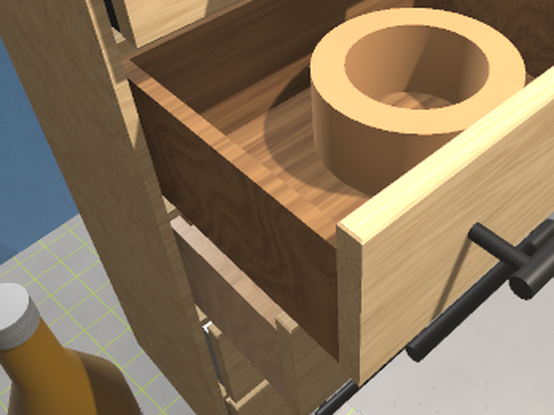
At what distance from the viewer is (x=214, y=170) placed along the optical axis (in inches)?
10.86

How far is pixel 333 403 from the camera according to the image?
54.6 cm

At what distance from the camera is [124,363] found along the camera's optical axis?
65.9 centimetres

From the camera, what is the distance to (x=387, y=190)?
21.5cm

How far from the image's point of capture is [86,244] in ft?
2.522

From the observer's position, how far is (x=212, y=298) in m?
0.391

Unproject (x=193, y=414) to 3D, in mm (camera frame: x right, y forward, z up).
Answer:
(-77, 617, -192)

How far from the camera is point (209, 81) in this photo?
350mm

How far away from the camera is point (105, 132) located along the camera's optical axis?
33.2 centimetres

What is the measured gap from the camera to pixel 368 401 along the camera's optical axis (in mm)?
608
